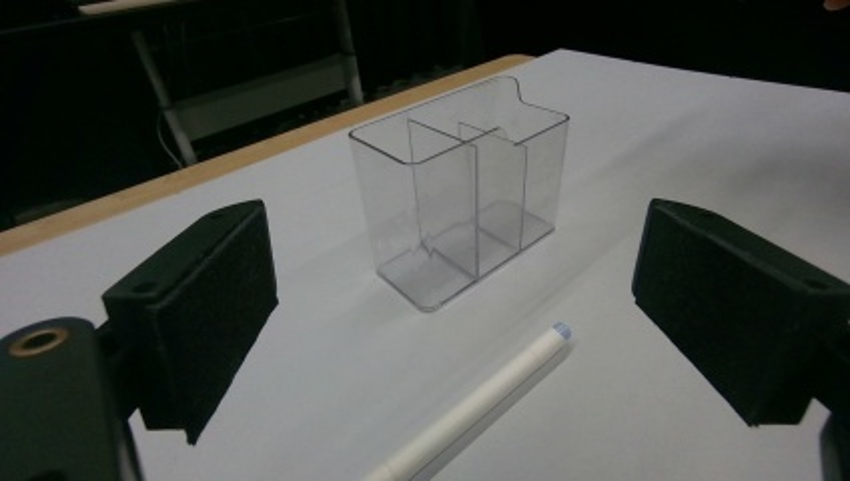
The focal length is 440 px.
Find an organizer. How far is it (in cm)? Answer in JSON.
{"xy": [458, 159], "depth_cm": 22.7}
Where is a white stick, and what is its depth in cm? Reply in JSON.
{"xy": [411, 457], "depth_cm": 19.6}
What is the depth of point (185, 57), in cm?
186.2
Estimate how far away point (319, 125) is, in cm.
57.8
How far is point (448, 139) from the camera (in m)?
0.26
